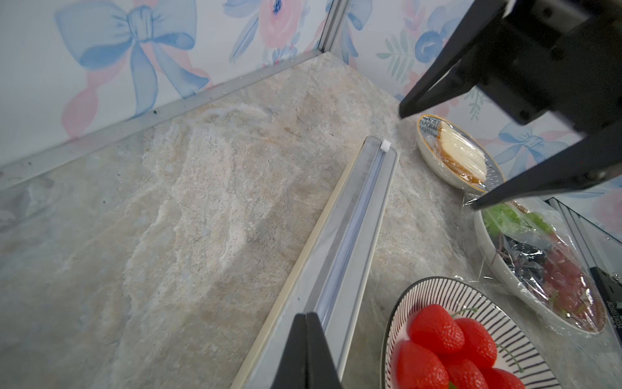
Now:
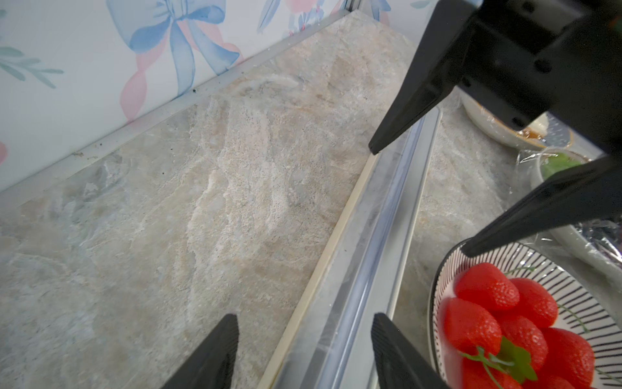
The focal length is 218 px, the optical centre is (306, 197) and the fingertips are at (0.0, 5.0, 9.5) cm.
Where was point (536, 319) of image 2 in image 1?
[479, 362]
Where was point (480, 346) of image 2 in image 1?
out of view
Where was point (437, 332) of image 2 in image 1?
[390, 379]
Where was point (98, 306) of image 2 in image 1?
out of view
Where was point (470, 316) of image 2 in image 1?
[420, 363]
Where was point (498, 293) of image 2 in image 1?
[446, 337]
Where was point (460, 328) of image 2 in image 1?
[411, 376]
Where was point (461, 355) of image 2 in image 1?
out of view
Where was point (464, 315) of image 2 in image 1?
[415, 362]
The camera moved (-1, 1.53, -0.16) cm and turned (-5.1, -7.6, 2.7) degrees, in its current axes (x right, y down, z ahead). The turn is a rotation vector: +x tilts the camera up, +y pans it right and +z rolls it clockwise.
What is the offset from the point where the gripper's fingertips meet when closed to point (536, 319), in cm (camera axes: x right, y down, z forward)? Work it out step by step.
Same point in image 1: (479, 362)
Lens distortion: small, but non-square pixels can throw off triangulation
Estimated depth ≈ 18.6 cm
Right of the camera ≈ 19.8 cm
Down from the camera ≈ 9.8 cm
Offset = (right, down, depth) − fingertips = (19.8, 9.8, 18.6) − (0.0, 5.0, 9.5) = (19.8, 4.8, 9.1) cm
Would closing now pinch that exact spot? no
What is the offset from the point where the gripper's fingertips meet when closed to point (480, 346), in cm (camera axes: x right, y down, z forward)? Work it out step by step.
Same point in image 1: out of view, so can't triangulate
Estimated depth ≈ 16.3 cm
Right of the camera ≈ 13.1 cm
Down from the camera ≈ 10.4 cm
Offset = (right, down, depth) − fingertips = (13.1, 10.4, 16.3) − (0.0, 5.0, 9.5) = (13.1, 5.4, 6.8) cm
Would closing now pinch that exact spot? no
